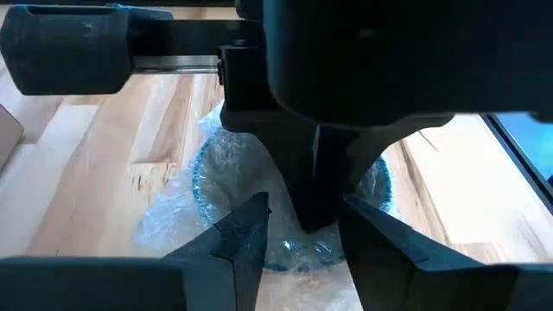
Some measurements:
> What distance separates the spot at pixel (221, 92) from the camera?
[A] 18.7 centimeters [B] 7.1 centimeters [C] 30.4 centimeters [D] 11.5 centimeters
[C]
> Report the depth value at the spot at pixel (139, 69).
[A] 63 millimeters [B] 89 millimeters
[B]
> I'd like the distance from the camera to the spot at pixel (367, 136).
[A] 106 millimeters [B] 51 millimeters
[A]
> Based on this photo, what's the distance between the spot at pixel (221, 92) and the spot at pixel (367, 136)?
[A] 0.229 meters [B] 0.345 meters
[A]
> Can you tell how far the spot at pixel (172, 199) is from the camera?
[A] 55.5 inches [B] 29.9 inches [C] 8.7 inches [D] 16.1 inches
[C]
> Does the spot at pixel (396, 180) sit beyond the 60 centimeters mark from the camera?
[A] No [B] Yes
[A]
